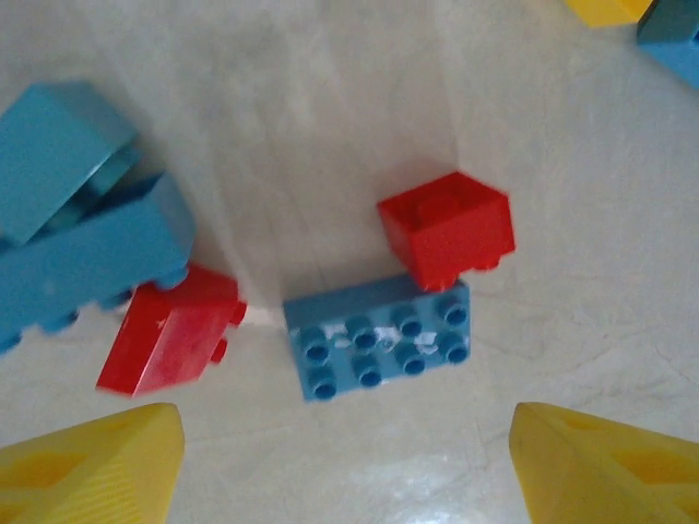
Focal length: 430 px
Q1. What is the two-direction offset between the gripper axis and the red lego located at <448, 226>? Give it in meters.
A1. right: 0.029 m, up: 0.029 m

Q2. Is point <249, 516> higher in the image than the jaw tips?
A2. no

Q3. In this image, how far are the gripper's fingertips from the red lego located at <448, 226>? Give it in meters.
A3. 0.061 m

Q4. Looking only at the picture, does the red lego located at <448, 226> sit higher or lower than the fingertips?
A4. higher

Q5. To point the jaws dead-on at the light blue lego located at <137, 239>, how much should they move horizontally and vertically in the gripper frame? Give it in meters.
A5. left: 0.050 m, up: 0.032 m

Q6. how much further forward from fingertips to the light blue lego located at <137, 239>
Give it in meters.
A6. 0.027 m

